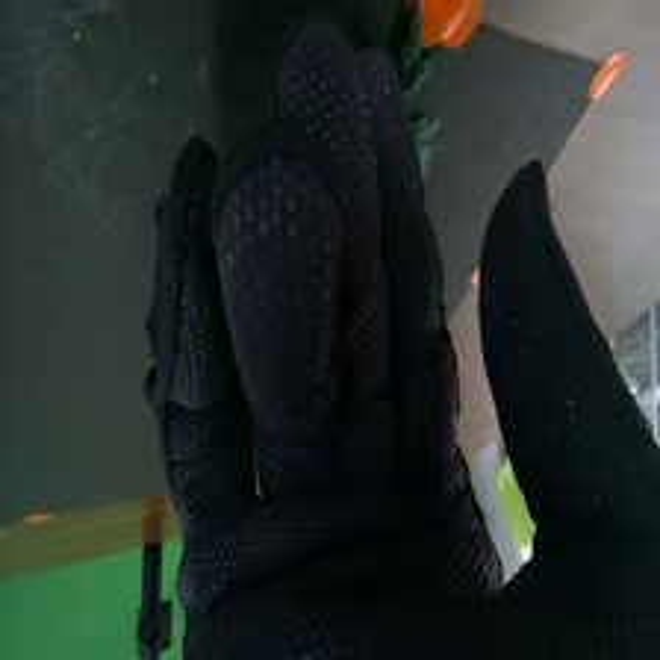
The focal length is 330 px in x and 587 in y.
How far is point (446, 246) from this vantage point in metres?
0.187

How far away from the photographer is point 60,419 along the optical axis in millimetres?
213

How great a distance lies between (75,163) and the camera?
11.9cm

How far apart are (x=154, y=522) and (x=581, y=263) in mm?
421

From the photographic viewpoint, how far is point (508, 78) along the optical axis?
5.23 inches

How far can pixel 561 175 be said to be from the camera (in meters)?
0.173

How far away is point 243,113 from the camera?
12.1cm

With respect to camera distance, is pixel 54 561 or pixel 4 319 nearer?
pixel 4 319

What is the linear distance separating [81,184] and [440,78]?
138 millimetres

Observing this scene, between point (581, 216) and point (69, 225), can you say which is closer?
point (69, 225)

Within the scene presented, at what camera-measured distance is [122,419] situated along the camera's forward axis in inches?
9.05

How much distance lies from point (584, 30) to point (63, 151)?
7.65 inches

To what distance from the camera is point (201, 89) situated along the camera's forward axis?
0.114m

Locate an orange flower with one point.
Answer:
(449, 19)

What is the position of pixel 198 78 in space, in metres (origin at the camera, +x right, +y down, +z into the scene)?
(-0.045, -0.047, 0.111)

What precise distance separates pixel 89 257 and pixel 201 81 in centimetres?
7.7

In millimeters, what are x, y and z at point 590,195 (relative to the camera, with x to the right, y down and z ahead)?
(147, -42, 188)

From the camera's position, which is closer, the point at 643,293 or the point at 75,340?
the point at 75,340
